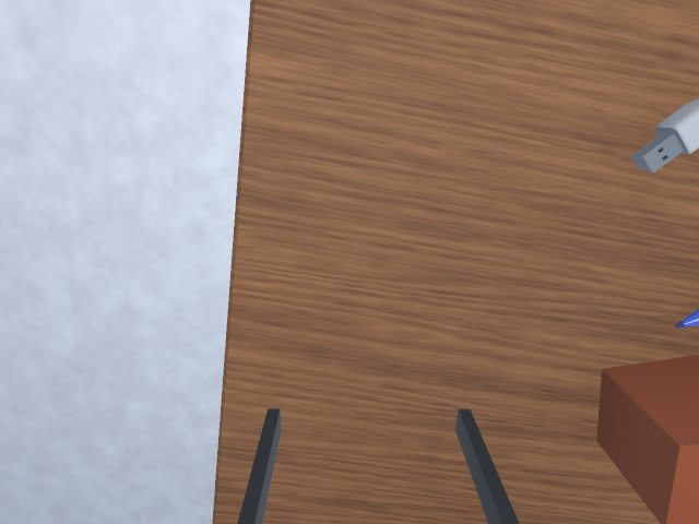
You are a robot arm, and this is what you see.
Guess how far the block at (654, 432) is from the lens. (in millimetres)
152 millimetres

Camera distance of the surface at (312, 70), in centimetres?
13.4 centimetres

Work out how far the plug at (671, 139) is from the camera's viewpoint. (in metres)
0.135 metres

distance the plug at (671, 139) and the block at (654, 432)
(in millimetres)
112 millimetres

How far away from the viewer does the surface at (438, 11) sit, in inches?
5.1 inches

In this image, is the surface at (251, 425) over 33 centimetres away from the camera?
no

